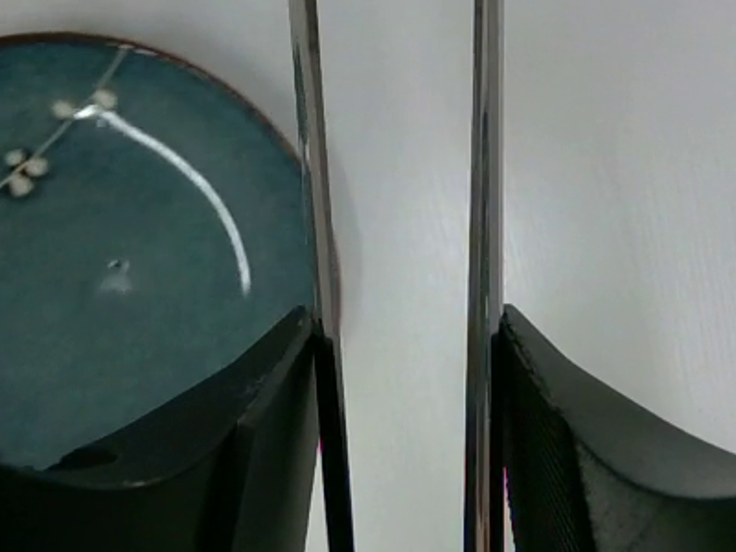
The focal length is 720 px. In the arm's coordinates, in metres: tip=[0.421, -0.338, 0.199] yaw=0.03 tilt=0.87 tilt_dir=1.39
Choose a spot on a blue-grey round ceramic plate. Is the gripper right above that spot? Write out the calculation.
Blue-grey round ceramic plate: pixel (52, 225)
Where the gripper would land: (316, 265)
Gap right in the picture ≈ -0.107 m
Gap up in the picture ≈ 0.017 m
Picture right, in the arm's axes = (cos(yaw), sin(yaw)) = (cos(0.03), sin(0.03)) = (1.000, 0.030)
Picture up, in the arm's axes = (-sin(yaw), cos(yaw)) = (-0.030, 1.000)
Move = gap right × picture right + gap up × picture up = -0.107 × (1.000, 0.030) + 0.017 × (-0.030, 1.000) = (-0.108, 0.014) m
New position = tip + move = (0.421, -0.338) + (-0.108, 0.014) = (0.313, -0.324) m
Length of the move = √((-0.108)² + 0.014²) = 0.109 m
Lined up (within 0.02 m)? 0.109 ≥ 0.02, so no
